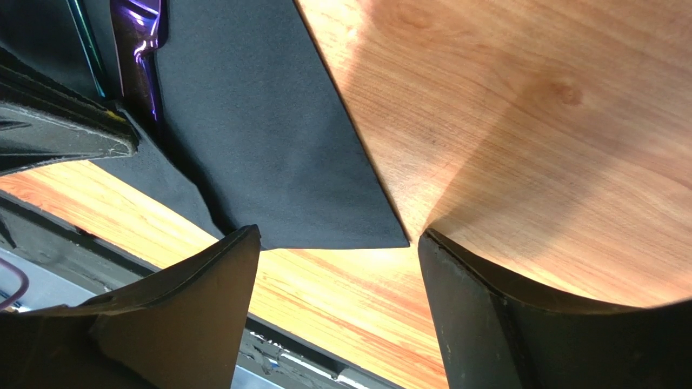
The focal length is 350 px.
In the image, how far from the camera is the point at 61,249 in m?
0.348

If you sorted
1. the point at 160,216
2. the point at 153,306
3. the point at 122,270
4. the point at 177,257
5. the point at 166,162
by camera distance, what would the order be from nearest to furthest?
the point at 153,306, the point at 166,162, the point at 160,216, the point at 177,257, the point at 122,270

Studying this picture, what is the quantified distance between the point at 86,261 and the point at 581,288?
406 mm

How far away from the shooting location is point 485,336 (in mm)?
81

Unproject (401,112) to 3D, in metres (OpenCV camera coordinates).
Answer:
(0.020, -0.026, 0.114)

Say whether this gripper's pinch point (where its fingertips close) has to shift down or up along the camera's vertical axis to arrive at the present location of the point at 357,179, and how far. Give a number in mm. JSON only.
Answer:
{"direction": "up", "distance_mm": 23}

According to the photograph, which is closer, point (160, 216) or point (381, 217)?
point (381, 217)

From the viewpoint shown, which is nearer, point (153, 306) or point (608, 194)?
point (153, 306)

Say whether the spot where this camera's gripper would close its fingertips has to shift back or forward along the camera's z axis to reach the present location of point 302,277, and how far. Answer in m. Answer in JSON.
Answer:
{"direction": "forward", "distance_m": 0.065}

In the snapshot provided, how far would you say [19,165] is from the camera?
0.141 metres

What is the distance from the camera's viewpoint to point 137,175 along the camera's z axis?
19.8 centimetres

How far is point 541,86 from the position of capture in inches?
3.70

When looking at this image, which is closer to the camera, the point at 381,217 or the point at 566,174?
the point at 566,174

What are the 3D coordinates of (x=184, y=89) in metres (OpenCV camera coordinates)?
(-0.064, -0.042, 0.140)

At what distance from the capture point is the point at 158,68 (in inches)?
5.39

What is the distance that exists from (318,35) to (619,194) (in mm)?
105

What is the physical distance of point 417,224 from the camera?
147mm

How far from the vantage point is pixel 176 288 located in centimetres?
8.4

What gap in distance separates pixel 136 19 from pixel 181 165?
73mm

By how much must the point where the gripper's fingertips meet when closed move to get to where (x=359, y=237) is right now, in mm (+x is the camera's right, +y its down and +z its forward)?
(9, 4, 17)

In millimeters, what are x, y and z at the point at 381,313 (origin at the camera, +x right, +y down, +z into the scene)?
(25, 73, 211)

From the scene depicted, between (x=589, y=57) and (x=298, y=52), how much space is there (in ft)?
0.265

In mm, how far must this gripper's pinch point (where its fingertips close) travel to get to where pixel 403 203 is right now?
30

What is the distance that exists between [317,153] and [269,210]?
5.3cm

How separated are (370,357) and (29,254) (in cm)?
38.8

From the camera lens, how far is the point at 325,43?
0.107m

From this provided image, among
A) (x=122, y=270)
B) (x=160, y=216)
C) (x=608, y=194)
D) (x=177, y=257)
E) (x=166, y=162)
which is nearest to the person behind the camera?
(x=608, y=194)
